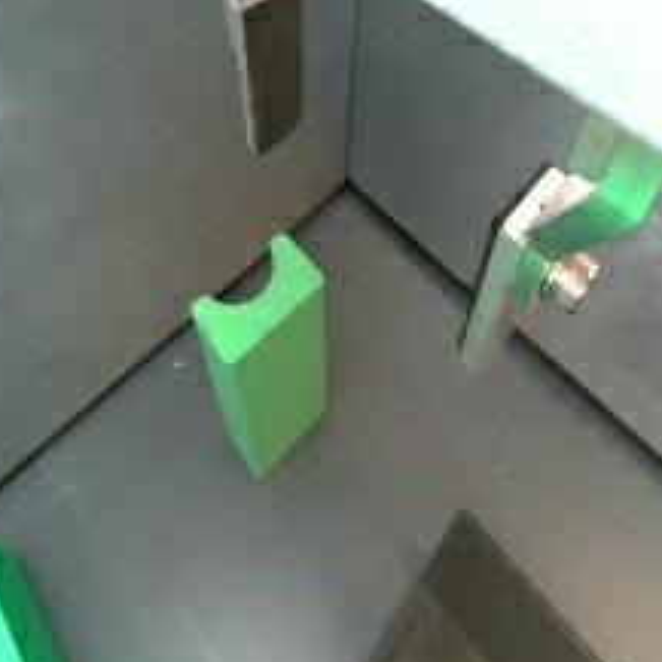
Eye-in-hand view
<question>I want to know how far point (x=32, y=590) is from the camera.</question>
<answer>Depth: 10.7 in.</answer>
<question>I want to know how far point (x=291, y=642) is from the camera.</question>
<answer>Depth: 10.2 in.</answer>
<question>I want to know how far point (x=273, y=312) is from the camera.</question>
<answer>Depth: 9.1 in.</answer>
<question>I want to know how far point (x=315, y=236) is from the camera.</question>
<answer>Depth: 15.4 in.</answer>
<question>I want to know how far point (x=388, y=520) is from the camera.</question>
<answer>Depth: 11.3 in.</answer>
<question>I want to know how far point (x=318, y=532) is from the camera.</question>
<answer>Depth: 11.2 in.</answer>
